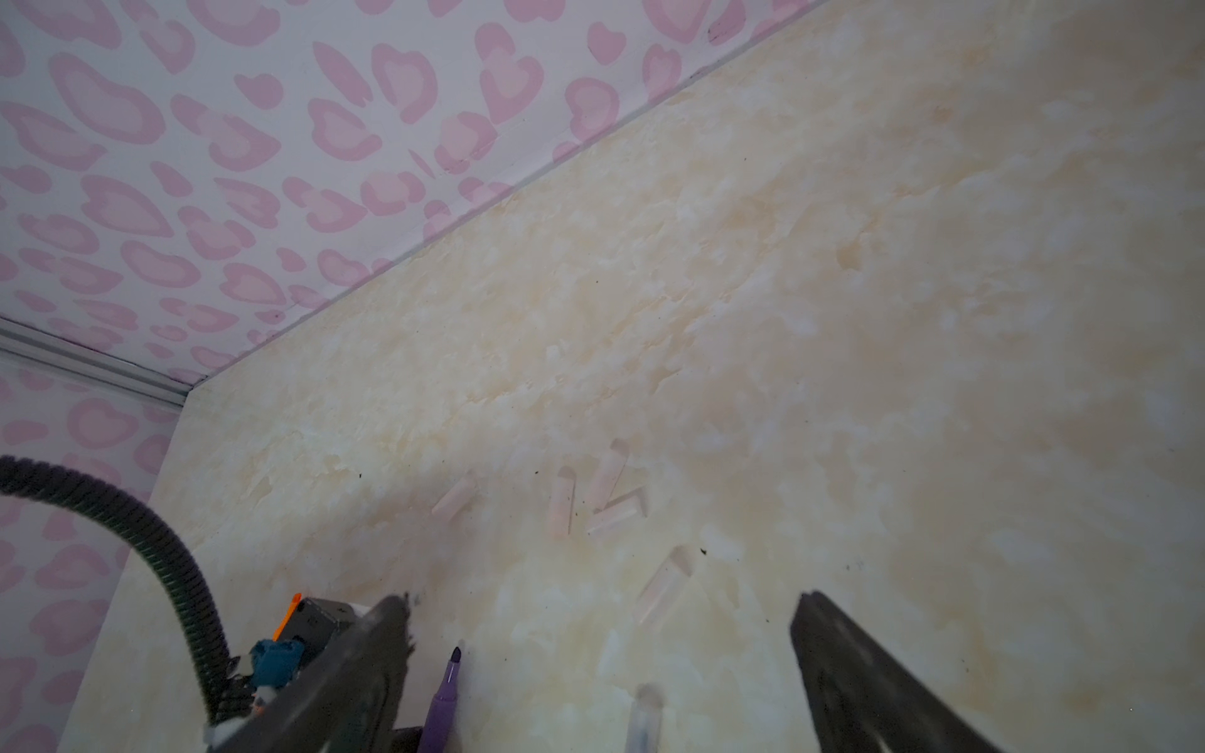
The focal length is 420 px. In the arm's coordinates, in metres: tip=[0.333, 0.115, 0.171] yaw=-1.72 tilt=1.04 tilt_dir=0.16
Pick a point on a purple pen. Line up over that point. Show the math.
Purple pen: at (441, 712)
Spot straight below the gripper: (736, 618)
Gap right in the picture ≈ -0.188 m
Gap up in the picture ≈ -0.046 m
Picture right, in the arm's axes = (cos(yaw), sin(yaw)) = (cos(-1.72), sin(-1.72)) = (-0.149, -0.989)
Picture up, in the arm's axes = (-sin(yaw), cos(yaw)) = (0.989, -0.149)
Move = gap right · picture right + gap up · picture up = -0.188 · (-0.149, -0.989) + (-0.046) · (0.989, -0.149) = (-0.017, 0.193) m
Goal = tip + move = (0.333, 0.115) + (-0.017, 0.193) = (0.316, 0.308) m
Distance to move = √((-0.017)² + 0.193²) = 0.194 m
Lined up before the move (within 0.02 m)? 0.194 ≥ 0.02, so no
